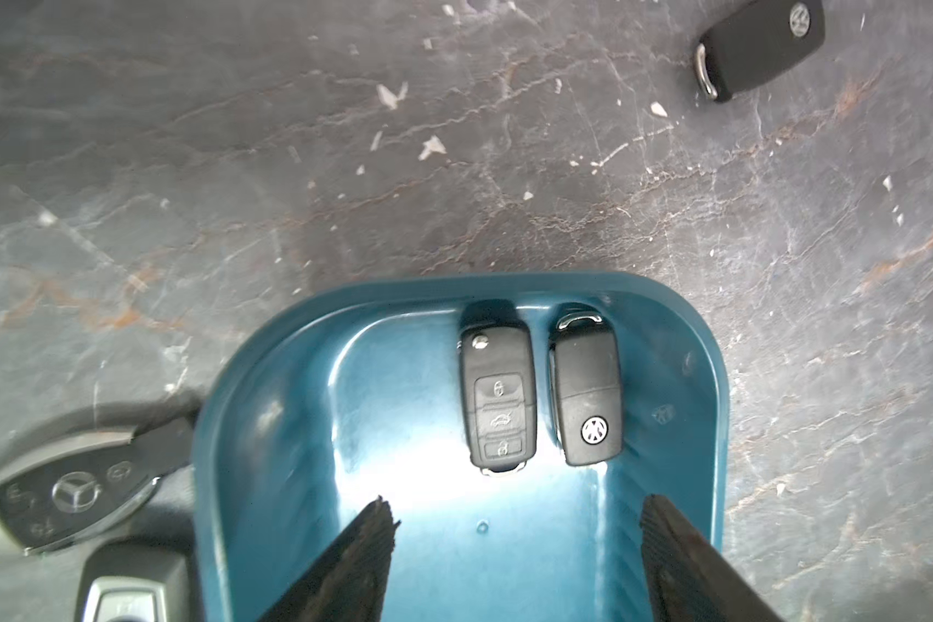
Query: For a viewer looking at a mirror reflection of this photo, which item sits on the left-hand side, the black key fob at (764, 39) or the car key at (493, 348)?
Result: the black key fob
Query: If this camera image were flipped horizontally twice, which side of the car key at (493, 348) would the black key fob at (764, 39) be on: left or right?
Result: right
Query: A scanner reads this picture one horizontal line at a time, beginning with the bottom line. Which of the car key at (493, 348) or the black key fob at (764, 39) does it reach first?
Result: the car key
